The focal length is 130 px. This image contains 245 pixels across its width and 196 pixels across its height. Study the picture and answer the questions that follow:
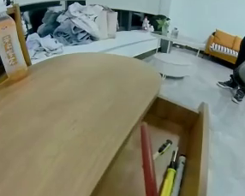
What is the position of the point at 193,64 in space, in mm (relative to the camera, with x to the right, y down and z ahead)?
(1214, -676, 2219)

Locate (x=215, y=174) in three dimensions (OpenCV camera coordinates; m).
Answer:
(0.504, 0.389, 0.498)

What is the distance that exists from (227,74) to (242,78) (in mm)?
2639

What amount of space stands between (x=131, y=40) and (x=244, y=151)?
65.74 inches

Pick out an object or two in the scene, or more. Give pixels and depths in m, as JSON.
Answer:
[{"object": "white ledge", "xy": [125, 43], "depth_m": 1.586}]

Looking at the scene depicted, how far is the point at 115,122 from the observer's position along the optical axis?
19.8cm

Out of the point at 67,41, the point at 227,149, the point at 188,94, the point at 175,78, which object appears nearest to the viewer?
the point at 227,149

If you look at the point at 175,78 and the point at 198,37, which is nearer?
the point at 175,78

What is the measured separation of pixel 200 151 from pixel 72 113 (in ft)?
0.771

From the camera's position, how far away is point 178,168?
0.709 feet

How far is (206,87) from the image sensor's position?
1431mm

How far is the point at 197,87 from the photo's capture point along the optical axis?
1.412 metres

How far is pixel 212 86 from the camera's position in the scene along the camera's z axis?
1.469 m

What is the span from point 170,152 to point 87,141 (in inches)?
7.88

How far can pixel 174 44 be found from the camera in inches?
135.69

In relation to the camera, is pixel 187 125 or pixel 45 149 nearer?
pixel 45 149

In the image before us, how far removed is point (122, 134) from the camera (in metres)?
0.176

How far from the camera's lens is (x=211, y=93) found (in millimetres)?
1326
